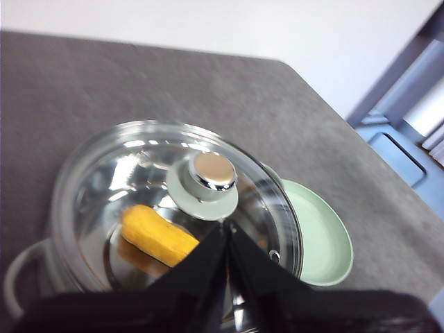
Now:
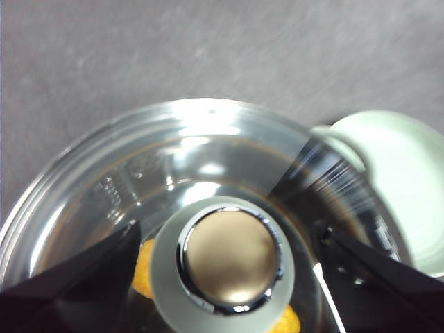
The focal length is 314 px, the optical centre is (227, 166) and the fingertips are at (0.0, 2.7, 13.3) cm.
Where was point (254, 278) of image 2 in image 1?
[222, 176]
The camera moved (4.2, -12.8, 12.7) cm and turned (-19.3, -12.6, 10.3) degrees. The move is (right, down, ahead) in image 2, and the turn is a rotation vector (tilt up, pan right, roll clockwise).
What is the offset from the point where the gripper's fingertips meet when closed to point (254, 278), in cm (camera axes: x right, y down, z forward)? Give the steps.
Same point in image 1: (222, 176)
Lens distortion: small
Corrected for the turn = (222, 176) rotated by (19.3, 12.6, -10.3) degrees = (286, 61)
Disparity in y = 61 - 278 = -217 px
Pixels from centre = 61 - 166 = -105 px
Depth = (focal length * move down - pixels from centre * move ahead) / disparity = (314 * (-12.8) - (-105) * 12.7) / (-217) = (-4019.2 - (-1333.5)) / (-217) = -2685.7 / (-217) = 12.4 cm
Right of the camera = (x - centre x) * depth / focal length = (254 - 227) * 12.4 / 314 = 1.1 cm
Down from the camera = (y - centre y) * depth / focal length = (278 - 166) * 12.4 / 314 = 4.4 cm
From the fingertips = (right, down, depth) - fingertips = (1.1, 4.4, 12.4) - (0.0, 2.7, 13.3) = (1.1, 1.7, -0.9) cm
Between the fingers? maybe
